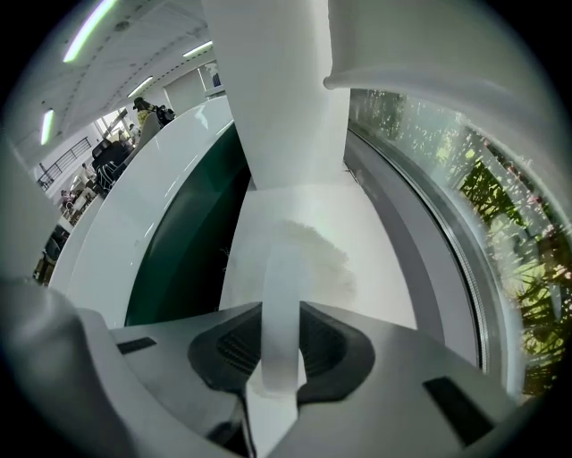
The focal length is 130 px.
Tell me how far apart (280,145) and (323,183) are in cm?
12.0

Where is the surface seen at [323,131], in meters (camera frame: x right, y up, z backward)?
(0.064, 0.169, -0.194)

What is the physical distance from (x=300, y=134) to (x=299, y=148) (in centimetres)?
2.4

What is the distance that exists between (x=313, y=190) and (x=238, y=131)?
18.0 cm

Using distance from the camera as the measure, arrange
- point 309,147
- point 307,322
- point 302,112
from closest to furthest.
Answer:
point 307,322
point 302,112
point 309,147

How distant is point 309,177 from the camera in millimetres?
267

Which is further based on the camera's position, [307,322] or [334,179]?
[334,179]

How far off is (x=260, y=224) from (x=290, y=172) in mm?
122

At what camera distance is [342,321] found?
2.57 inches

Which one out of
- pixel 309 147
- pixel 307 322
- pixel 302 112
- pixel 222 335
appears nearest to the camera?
pixel 222 335

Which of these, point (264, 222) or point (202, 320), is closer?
point (202, 320)

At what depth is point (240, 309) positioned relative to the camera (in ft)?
0.288

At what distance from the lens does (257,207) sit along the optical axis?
264mm

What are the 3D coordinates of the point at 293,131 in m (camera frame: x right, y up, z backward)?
(0.014, 0.169, -0.197)

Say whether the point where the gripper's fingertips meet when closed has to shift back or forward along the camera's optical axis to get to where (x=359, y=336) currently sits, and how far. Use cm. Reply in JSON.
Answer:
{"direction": "back", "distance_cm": 5.5}

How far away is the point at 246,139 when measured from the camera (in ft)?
0.690

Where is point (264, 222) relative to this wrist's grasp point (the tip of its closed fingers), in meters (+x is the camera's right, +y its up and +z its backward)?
(-0.030, 0.070, -0.131)

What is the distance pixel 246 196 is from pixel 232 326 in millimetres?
266

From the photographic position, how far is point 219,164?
235 millimetres

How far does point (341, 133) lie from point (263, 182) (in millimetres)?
181

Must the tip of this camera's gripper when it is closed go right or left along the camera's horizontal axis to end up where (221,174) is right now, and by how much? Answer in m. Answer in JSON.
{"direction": "left", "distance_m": 0.121}

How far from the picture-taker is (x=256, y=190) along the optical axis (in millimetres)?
294

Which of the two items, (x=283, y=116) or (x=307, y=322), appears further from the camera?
(x=283, y=116)

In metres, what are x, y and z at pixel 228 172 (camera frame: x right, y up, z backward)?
(-0.122, 0.129, -0.267)

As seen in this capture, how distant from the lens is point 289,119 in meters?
0.181

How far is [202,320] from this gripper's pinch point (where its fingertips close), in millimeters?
60

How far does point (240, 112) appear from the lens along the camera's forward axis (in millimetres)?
171
